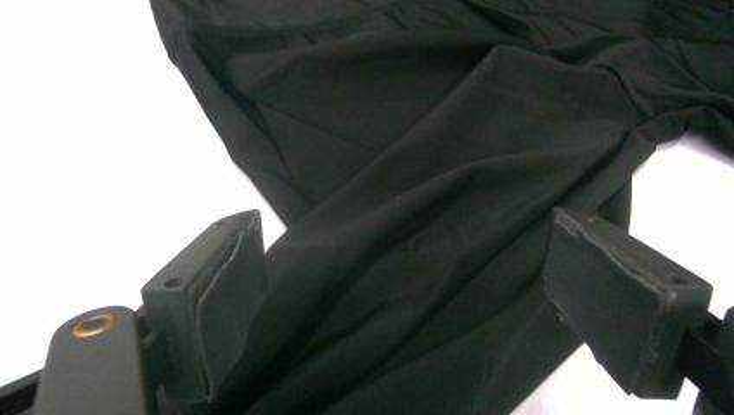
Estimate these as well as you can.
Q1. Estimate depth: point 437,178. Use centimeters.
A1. 16.5 centimeters.

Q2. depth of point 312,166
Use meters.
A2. 0.168 meters.

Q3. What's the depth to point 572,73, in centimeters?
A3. 20.4 centimeters.

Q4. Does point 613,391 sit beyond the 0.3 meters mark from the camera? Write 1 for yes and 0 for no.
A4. 0

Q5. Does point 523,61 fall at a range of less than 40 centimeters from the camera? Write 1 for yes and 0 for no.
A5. 1

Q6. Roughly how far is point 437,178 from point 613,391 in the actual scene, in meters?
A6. 0.101 meters.

